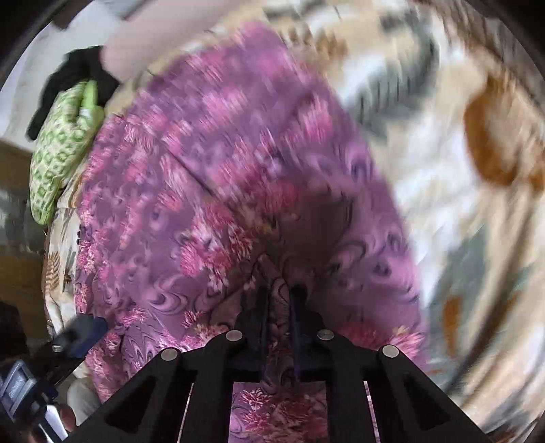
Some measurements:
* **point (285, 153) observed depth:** 0.12 metres
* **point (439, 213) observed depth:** 0.10 metres
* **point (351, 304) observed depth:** 0.09 metres
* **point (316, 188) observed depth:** 0.11 metres
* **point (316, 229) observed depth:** 0.11 metres
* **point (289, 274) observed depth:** 0.11 metres
